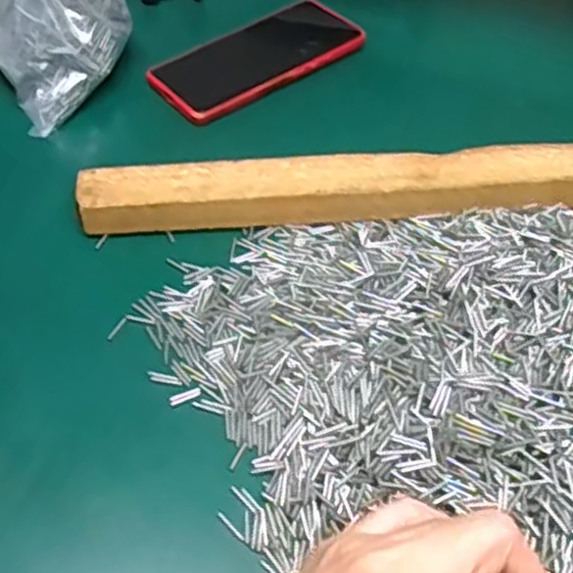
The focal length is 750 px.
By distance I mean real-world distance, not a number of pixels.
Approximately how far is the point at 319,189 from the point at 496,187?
4.25 inches

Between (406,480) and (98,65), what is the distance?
375 millimetres

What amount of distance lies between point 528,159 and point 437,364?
0.16 meters

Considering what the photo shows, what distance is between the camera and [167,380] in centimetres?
40.6

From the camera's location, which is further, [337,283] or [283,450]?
[337,283]

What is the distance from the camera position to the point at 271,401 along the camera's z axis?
39.4 cm

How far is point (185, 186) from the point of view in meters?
0.47

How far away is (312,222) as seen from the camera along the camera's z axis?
0.48m

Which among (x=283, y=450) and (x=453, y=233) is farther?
(x=453, y=233)

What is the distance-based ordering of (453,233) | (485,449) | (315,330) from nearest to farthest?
(485,449), (315,330), (453,233)

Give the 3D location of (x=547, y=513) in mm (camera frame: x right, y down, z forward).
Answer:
(118, 103, 350)

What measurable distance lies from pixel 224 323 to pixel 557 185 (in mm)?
222

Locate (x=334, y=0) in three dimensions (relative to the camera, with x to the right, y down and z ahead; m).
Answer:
(0.041, -0.253, 0.673)

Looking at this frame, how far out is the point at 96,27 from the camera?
1.784 ft

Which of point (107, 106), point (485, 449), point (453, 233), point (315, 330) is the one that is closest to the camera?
point (485, 449)

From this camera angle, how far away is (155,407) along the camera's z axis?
396 mm

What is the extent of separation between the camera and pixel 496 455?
0.36 m

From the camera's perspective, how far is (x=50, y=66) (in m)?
0.54

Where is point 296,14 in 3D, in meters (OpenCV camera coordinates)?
(0.007, -0.226, 0.631)

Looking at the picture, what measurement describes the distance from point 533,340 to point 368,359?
0.297 ft

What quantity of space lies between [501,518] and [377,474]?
0.334ft

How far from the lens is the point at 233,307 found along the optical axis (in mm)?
434

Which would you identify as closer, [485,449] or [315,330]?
[485,449]
